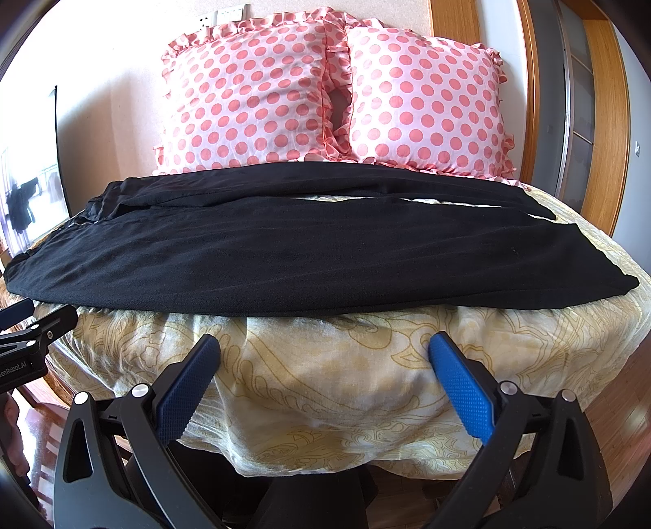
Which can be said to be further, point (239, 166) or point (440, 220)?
point (239, 166)

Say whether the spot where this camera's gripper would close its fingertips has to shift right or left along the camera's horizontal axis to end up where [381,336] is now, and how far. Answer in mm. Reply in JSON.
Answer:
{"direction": "right", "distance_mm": 26}

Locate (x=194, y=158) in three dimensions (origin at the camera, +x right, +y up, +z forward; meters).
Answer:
(-0.300, 0.243, 0.484)

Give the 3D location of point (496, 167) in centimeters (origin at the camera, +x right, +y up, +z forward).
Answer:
(39.3, 22.4, 44.5)

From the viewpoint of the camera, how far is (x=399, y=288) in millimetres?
122

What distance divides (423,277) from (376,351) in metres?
0.05

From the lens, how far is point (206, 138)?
1.532ft

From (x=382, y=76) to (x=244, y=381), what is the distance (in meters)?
0.56

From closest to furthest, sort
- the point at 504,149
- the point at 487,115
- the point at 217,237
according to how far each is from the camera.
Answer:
the point at 217,237
the point at 487,115
the point at 504,149

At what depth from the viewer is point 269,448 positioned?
0.11 m

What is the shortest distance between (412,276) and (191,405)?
0.12m

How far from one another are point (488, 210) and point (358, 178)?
168mm

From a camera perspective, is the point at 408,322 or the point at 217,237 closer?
the point at 408,322

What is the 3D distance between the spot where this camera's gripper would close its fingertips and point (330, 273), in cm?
3.4

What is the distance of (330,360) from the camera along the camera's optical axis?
0.10 metres

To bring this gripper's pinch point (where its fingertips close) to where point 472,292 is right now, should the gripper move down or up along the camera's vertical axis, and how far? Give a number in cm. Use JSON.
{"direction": "up", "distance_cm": 2.1}

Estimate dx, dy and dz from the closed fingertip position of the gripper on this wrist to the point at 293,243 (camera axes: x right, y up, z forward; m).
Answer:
(-0.024, 0.052, 0.059)

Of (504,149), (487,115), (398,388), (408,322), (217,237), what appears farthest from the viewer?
(504,149)

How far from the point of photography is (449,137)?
42.1 centimetres

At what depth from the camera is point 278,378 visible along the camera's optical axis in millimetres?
100

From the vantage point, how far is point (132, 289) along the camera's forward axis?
0.14 m

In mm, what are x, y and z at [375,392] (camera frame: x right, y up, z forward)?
(22, -55, 97)

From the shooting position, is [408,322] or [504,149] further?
[504,149]

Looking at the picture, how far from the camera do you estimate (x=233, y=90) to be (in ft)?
1.43

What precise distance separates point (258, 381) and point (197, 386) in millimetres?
28

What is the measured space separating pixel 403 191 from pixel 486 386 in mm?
284

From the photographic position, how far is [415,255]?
6.37 inches
